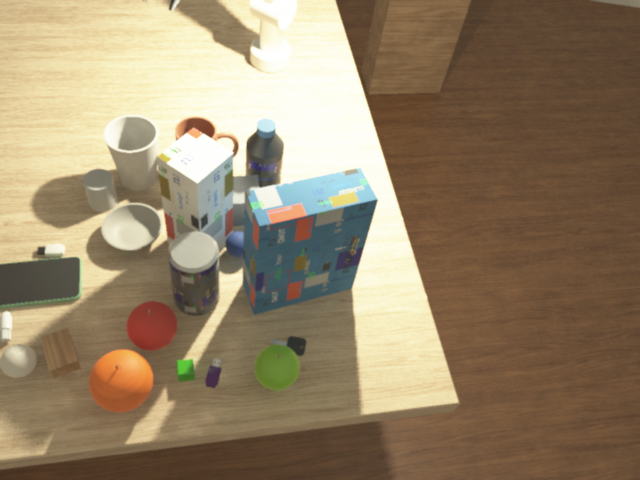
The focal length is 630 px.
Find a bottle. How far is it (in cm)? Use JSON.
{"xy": [265, 153], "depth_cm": 96.7}
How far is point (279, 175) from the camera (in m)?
1.02
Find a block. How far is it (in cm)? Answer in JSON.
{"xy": [60, 353], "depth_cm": 82.2}
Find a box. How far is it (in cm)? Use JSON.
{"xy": [197, 187], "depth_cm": 80.6}
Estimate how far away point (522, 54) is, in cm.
284.6
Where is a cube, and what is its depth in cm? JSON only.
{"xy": [185, 370], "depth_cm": 83.0}
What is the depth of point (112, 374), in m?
0.77
